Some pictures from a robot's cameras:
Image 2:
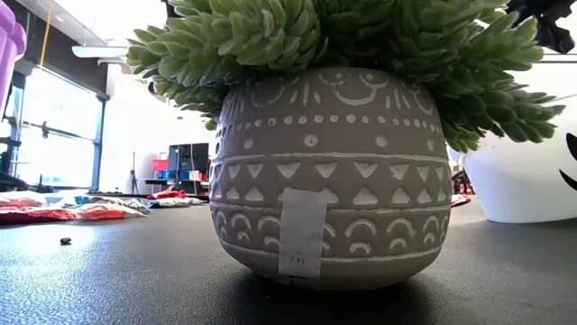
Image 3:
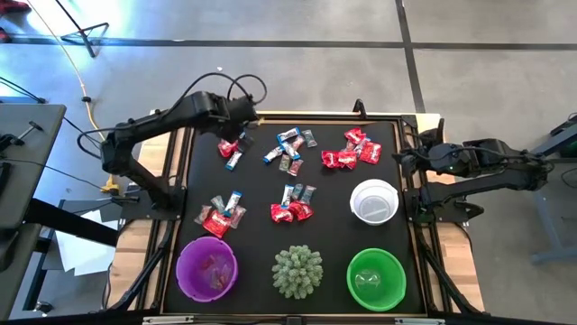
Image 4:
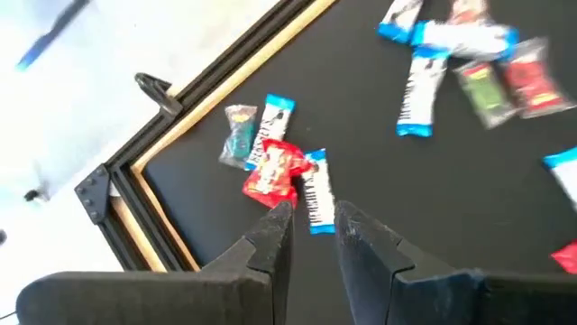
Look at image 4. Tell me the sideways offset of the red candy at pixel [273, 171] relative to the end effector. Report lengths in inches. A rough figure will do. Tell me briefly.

Roughly 1 in to the left.

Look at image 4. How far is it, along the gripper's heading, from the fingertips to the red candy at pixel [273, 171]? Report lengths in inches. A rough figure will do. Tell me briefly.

8 in from the fingertips.

